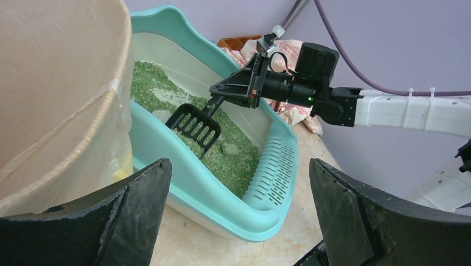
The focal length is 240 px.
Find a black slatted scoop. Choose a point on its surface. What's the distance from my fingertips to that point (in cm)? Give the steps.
Where the fingertips would meet: pixel (239, 164), depth ≈ 14.9 cm
Black slatted scoop: pixel (190, 120), depth ≈ 47.9 cm
Forward = object depth - fingertip depth = 47.9 - 14.9 = 33.0 cm
Right of the fingertips ≈ -9.7 cm
Down from the fingertips ≈ -4.4 cm
Distance = √(forward² + right² + down²) = √(33.0² + (-9.7)² + (-4.4)²) = 34.7 cm
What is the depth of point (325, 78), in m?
0.434
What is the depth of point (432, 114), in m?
0.372
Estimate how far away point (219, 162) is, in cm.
53.8
